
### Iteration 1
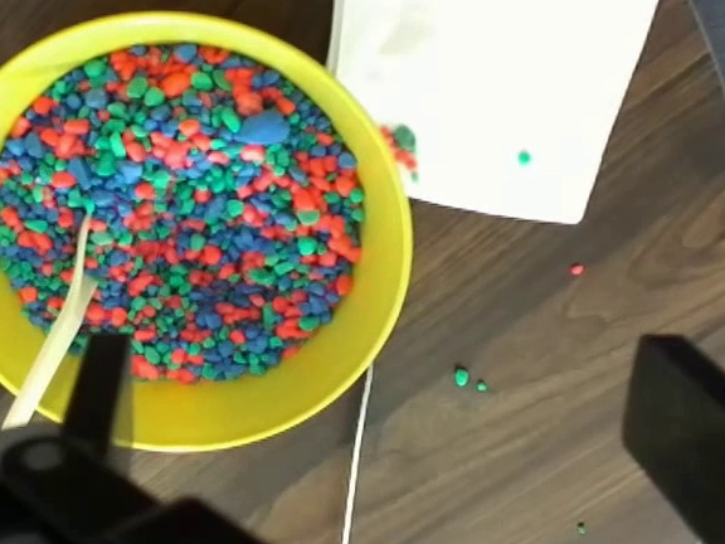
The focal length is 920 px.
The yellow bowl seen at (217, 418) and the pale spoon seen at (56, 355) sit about 0.074 m from each other.
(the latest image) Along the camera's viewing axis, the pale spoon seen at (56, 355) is 0.336 m out.

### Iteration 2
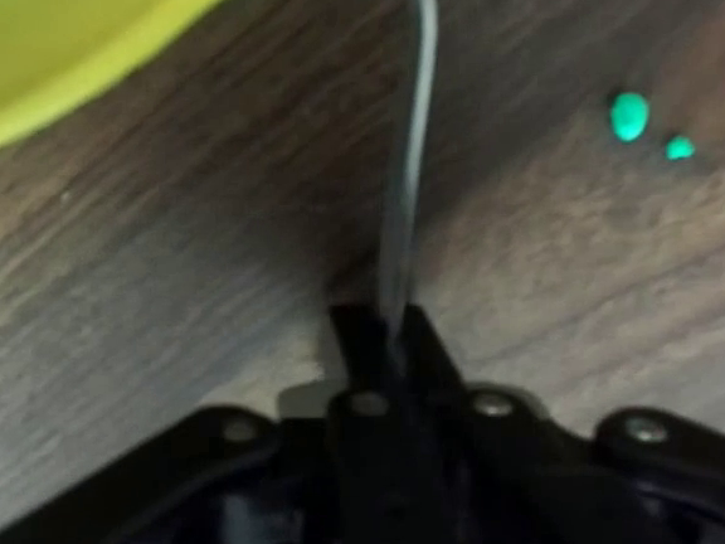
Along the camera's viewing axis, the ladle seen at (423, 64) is 0.154 m out.

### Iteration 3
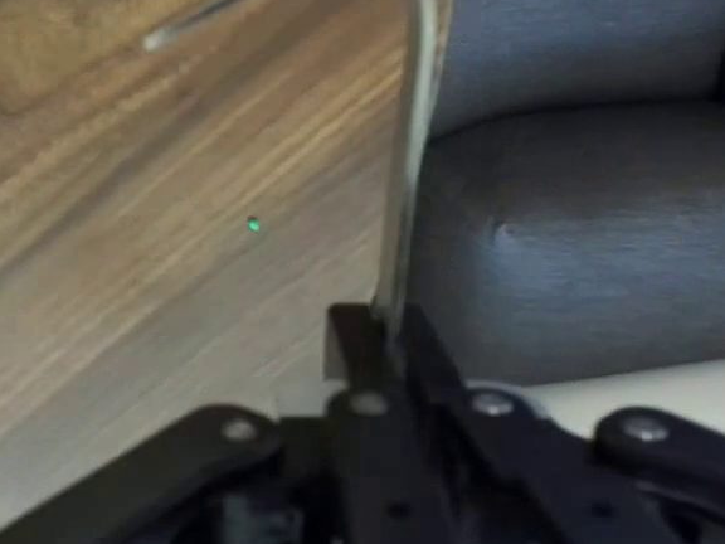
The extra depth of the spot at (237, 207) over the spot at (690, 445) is 0.215 m.
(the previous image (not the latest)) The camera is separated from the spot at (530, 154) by 0.166 m.
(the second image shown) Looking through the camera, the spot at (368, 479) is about 0.104 m away.
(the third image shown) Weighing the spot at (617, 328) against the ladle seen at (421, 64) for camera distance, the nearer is the ladle seen at (421, 64).
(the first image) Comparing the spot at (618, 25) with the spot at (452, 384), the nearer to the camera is the spot at (618, 25).
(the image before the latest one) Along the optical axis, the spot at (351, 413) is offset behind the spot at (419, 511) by 0.028 m.
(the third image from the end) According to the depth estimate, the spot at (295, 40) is 0.365 m from the camera.
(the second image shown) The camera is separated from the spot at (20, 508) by 0.186 m.
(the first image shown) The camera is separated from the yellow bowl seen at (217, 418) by 0.376 m.
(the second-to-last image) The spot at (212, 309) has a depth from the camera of 0.171 m.
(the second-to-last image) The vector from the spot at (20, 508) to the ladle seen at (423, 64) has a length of 0.121 m.
